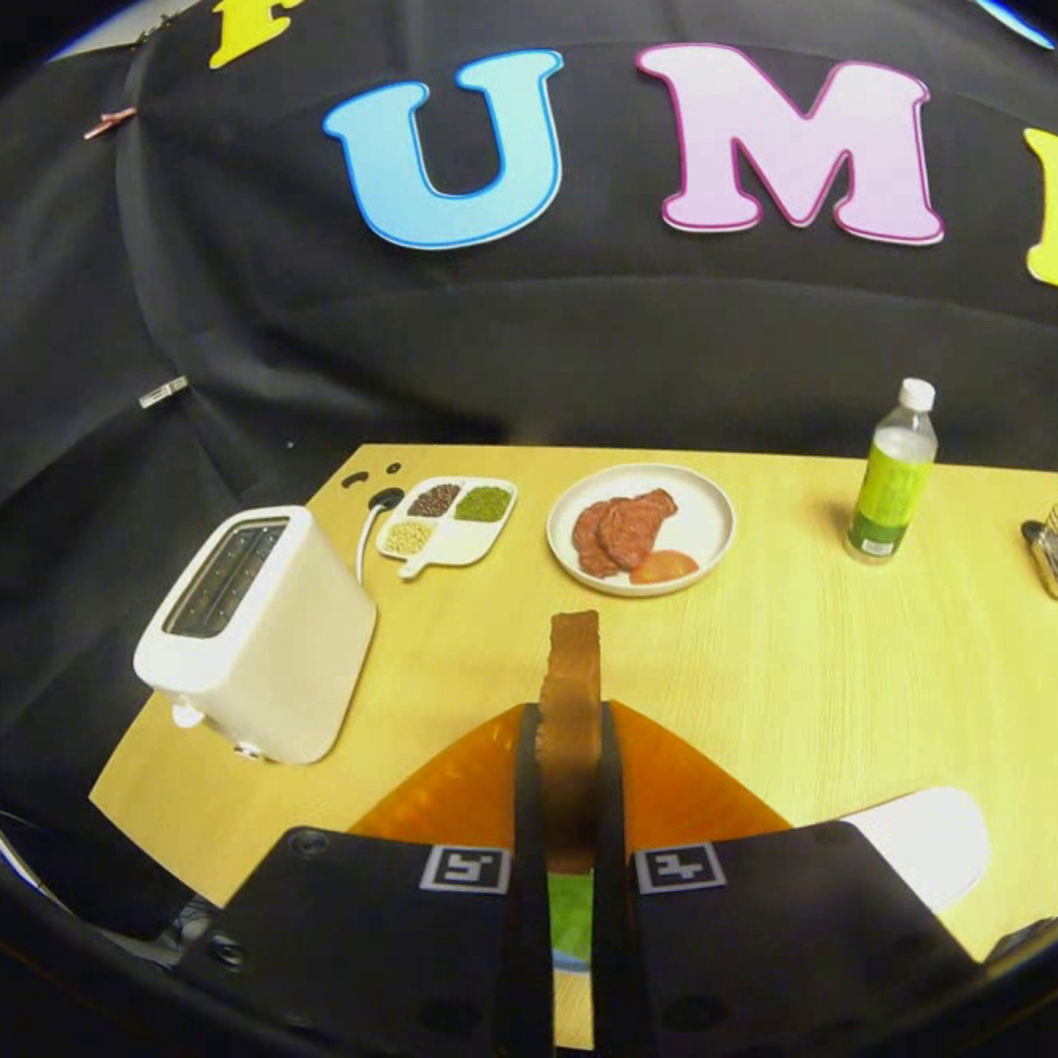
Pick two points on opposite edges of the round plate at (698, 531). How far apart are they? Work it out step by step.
Physical size ≈ 20.6 cm
Edge pixels: (547, 529), (734, 529)
Size in pixels = 734 - 547 = 187 px
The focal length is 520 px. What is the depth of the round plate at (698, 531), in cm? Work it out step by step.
Distance = focal length · physical size / size in pixels = 520 · 20.6 / 187 = 57.3 cm
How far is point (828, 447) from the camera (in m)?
0.685
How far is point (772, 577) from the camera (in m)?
0.500
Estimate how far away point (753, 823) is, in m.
0.080
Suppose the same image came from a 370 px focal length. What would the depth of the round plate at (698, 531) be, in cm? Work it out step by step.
Distance = focal length · physical size / size in pixels = 370 · 20.6 / 187 = 40.8 cm
